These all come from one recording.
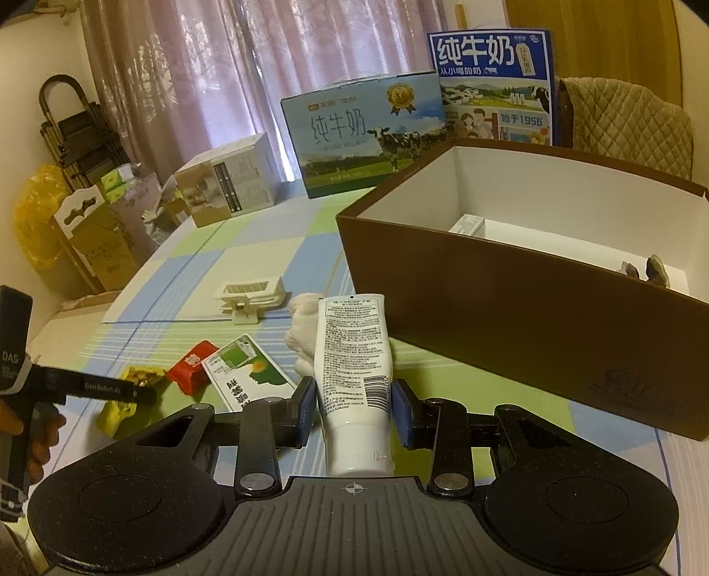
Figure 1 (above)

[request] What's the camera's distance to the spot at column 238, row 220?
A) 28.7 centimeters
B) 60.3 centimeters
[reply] B
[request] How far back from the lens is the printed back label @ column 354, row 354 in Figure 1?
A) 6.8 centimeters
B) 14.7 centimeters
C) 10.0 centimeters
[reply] B
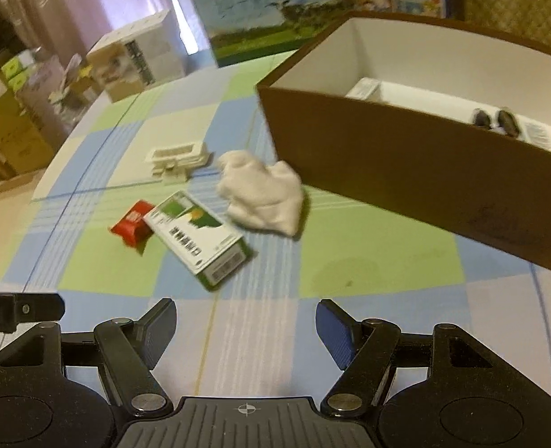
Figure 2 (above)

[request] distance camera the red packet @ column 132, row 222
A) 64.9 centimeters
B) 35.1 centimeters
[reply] B
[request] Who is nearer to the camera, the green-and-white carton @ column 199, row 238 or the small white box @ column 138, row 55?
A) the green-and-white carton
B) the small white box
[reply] A
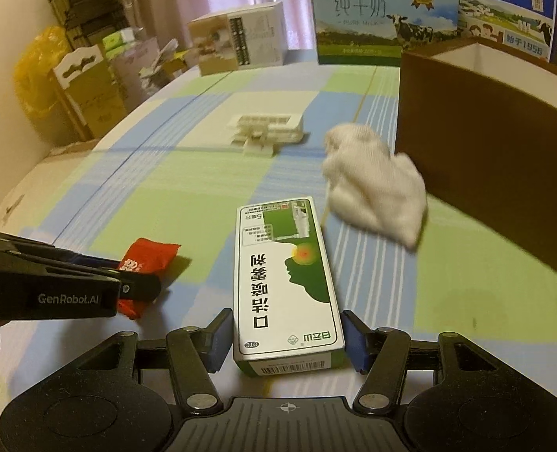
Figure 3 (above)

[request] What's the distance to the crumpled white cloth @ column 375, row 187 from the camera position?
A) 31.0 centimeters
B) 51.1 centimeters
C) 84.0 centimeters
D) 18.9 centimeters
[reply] D
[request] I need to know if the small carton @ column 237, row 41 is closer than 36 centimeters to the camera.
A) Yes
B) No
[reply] B
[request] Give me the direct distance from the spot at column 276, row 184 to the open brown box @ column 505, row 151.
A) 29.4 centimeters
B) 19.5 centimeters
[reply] B
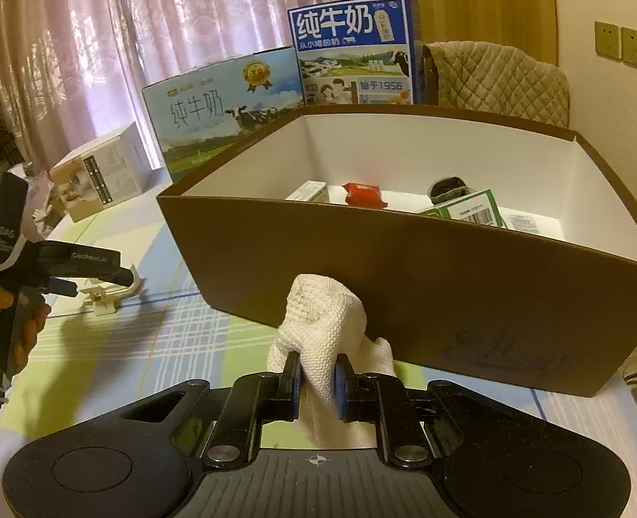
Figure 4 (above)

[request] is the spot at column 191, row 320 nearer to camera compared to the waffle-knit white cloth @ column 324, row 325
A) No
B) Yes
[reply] A
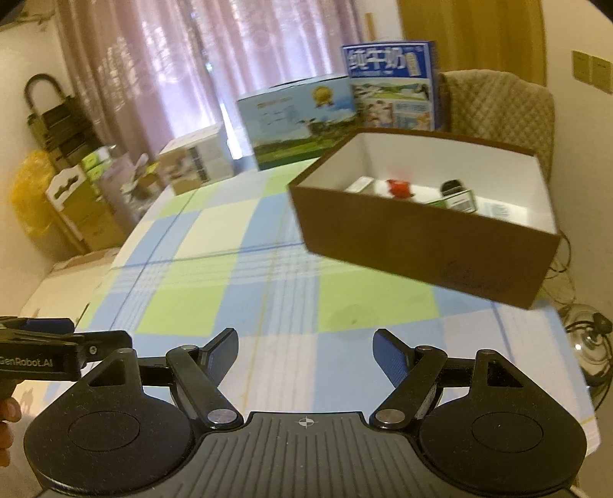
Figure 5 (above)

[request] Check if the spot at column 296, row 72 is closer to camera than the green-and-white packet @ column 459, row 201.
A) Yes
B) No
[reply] B
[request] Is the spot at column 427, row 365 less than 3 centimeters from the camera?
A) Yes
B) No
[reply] B
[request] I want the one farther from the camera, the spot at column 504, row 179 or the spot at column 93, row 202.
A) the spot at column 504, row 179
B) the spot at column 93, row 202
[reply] B
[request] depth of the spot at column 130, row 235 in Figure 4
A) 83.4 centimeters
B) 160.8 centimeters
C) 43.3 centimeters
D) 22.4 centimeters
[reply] C
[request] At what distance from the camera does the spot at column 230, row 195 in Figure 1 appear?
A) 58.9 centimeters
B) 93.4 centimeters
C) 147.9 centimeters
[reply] A
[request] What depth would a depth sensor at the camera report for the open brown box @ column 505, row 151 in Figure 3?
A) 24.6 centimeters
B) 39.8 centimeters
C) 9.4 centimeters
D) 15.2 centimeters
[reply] D
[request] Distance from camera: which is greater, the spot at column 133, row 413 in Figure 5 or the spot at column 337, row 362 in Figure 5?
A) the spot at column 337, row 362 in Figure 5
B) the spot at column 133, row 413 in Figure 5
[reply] A
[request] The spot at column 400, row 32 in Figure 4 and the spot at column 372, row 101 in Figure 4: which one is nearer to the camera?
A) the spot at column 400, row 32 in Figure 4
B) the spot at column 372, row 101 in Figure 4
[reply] A
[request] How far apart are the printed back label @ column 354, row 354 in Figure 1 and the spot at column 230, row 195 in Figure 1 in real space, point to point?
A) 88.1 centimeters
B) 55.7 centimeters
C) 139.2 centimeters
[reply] B
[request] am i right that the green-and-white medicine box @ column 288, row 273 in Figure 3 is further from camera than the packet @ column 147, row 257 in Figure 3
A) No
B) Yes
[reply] A
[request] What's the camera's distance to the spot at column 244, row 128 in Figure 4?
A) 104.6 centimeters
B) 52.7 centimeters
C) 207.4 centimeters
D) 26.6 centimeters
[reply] B
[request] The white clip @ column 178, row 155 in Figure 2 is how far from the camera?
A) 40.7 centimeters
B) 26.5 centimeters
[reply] A
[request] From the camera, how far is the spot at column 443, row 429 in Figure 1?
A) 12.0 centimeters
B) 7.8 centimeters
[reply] B
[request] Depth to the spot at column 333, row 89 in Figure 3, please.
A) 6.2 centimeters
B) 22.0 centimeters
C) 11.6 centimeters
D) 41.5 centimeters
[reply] D
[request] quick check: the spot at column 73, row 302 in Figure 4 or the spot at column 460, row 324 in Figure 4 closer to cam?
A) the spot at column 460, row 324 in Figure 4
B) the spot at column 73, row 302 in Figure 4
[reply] A
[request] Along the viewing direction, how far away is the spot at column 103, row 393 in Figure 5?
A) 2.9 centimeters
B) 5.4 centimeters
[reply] B
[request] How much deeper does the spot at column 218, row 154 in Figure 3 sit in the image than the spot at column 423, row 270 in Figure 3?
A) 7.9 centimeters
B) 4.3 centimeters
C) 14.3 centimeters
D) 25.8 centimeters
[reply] C
